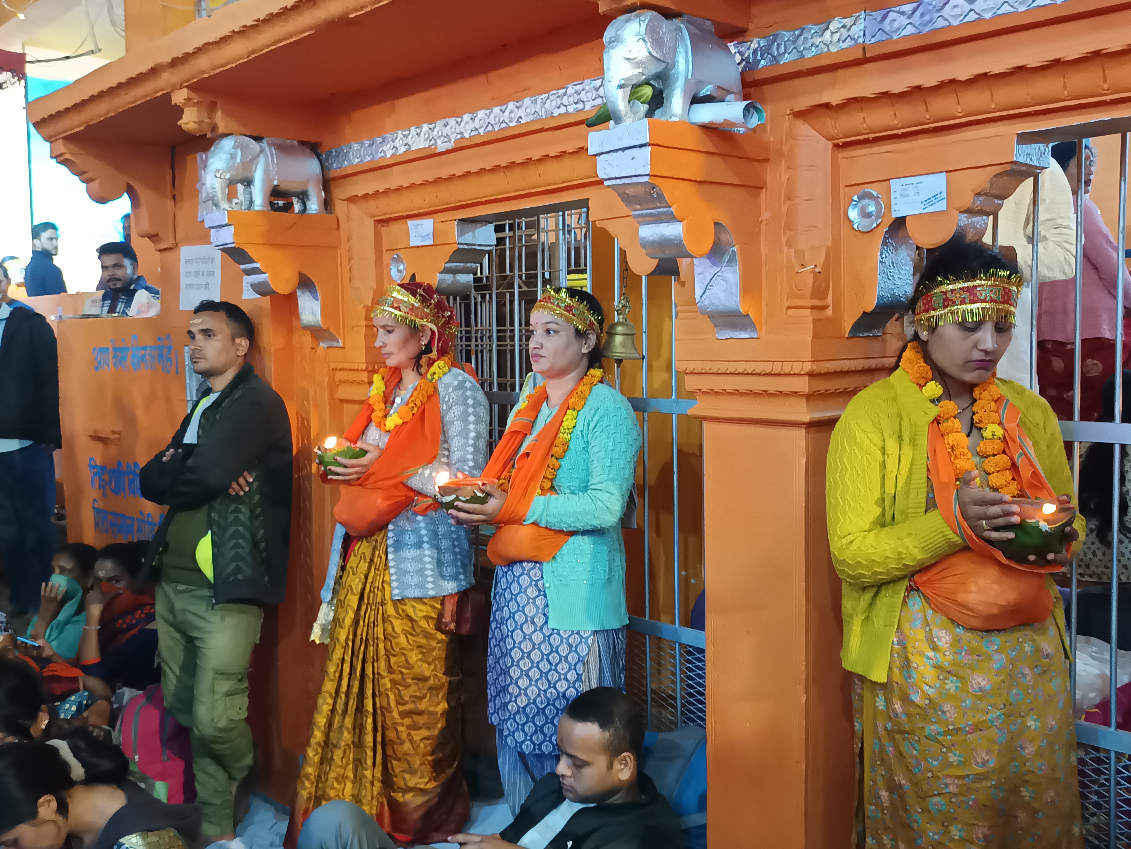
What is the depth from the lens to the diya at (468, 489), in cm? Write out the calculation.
Opposite edges: (437, 491), (493, 482)
Physical size across the line of sight ≈ 15.4 cm
Size in the image = √((493 − 437)² + (491 − 482)²) = 57 px
Focal length ≈ 780 px
Depth = focal length × physical size / size in the image = 780 × 15.4 / 57 = 210.7 cm
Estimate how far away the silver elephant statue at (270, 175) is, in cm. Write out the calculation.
Opposite edges: (199, 176), (322, 173)
Physical size across the line of sight ≈ 39.3 cm
Size in the image = √((322 − 199)² + (176 − 173)²) = 123 px
Depth = focal length × physical size / size in the image = 780 × 39.3 / 123 = 249.2 cm
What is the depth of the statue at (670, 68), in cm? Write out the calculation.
Opposite edges: (603, 67), (739, 68)
Physical size across the line of sight ≈ 27.1 cm
Size in the image = √((739 − 603)² + (68 − 67)²) = 136 px
Depth = focal length × physical size / size in the image = 780 × 27.1 / 136 = 155.4 cm
